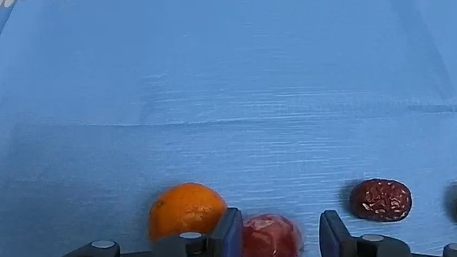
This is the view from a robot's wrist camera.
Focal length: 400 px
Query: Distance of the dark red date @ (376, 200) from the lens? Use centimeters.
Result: 19.5cm
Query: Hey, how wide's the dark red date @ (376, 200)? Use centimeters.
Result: 2.2cm
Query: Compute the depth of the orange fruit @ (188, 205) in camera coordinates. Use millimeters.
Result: 164mm
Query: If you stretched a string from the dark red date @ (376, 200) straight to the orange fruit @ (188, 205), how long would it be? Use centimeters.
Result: 9.3cm
